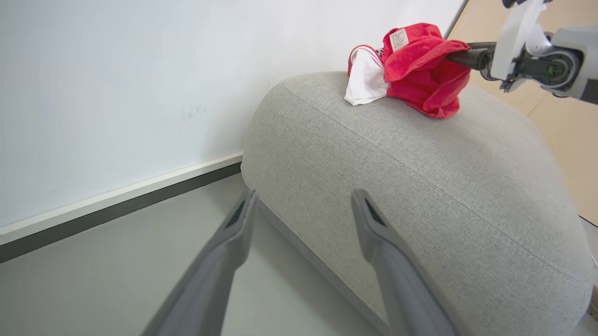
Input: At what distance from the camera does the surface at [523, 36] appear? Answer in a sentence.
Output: I'd estimate 10.1 inches.
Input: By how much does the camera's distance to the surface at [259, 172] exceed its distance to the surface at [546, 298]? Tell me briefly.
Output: Approximately 8.5 inches.
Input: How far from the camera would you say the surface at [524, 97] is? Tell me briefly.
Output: Looks like 40.1 inches.
